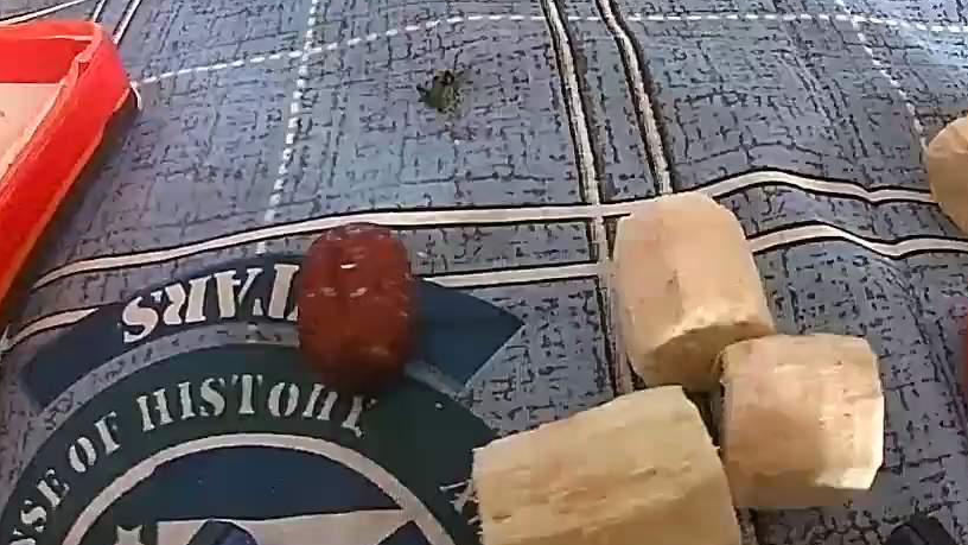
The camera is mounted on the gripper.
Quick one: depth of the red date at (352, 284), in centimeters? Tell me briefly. The distance from the camera to the red date at (352, 284) is 12.2 cm.
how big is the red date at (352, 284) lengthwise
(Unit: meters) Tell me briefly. A ruler laid along the red date at (352, 284) would read about 0.030 m.
